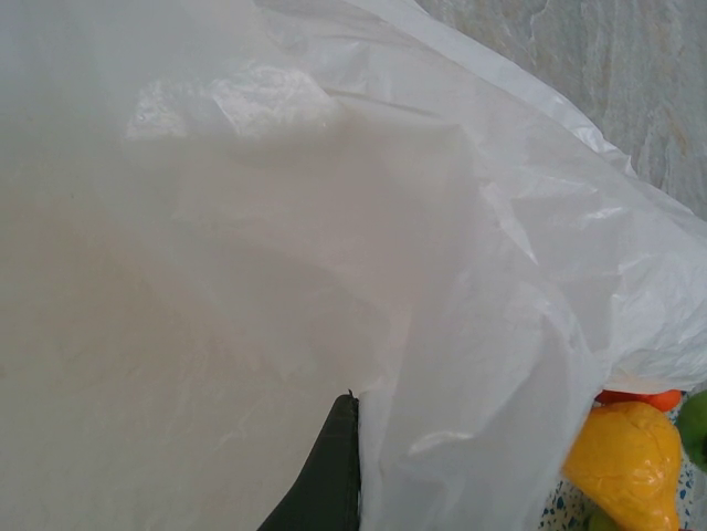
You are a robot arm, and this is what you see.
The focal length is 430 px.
Query: Compute the depth of the point at (289, 394) in camera coordinates. In cm, please.
Result: ~21.9 cm.
Query: The point at (124, 372) or the point at (357, 121): which one is farther away from the camera?
Result: The point at (357, 121).
Query: Give me the depth of the point at (132, 429). In cm, please.
Result: ~17.6 cm.
Query: Depth estimate for the point at (358, 261), please. In cm, please.
Result: ~24.4 cm.
